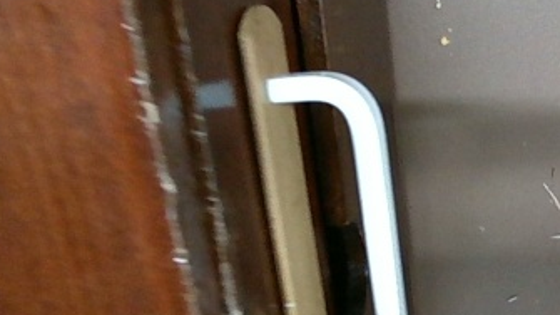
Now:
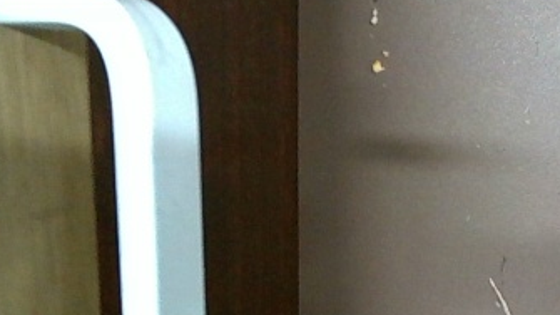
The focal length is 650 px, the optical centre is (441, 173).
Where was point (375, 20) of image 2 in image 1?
[439, 5]
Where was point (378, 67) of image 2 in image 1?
[445, 41]
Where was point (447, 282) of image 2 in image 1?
[511, 191]
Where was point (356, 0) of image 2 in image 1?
out of view
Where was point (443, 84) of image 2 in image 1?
[497, 50]
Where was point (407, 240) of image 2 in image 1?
[478, 166]
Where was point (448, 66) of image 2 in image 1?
[500, 36]
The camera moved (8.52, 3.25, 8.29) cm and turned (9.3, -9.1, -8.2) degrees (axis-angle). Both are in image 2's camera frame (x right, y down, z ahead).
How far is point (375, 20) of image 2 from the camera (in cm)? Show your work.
Same point in image 1: (439, 5)
Lens distortion: small
Corrected for the turn = (439, 5) rotated by (-9.3, 9.1, 8.2) degrees = (558, 121)
Parallax in x = 558 - 375 = 183 px
Pixels from centre = 558 - 441 = 117 px
Depth = (focal length * move right - pixels from centre * move ahead) / parallax = (650 * 8.52 - 117 * 8.29) / 183 = (5538 - 969.93) / 183 = 4568.07 / 183 = 25.0 cm
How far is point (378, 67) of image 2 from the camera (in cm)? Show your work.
Same point in image 1: (445, 41)
Lens distortion: small
Corrected for the turn = (445, 41) rotated by (-9.3, 9.1, 8.2) degrees = (559, 156)
Parallax in x = 559 - 378 = 181 px
Pixels from centre = 559 - 441 = 118 px
Depth = (focal length * move right - pixels from centre * move ahead) / parallax = (650 * 8.52 - 118 * 8.29) / 181 = (5538 - 978.22) / 181 = 4559.78 / 181 = 25.2 cm
